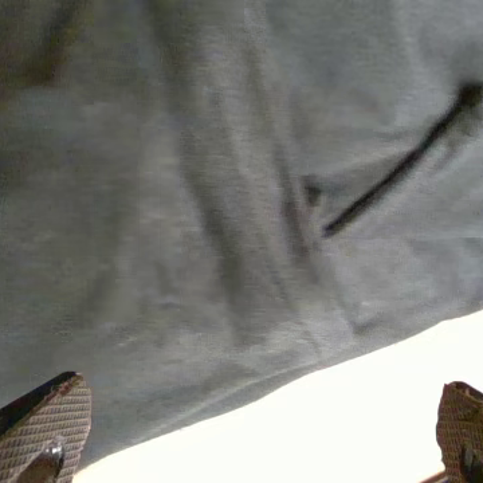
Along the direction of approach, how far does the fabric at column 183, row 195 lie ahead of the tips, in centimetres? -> 8.4 cm
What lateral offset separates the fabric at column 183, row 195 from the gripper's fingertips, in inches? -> 1.2 in to the left
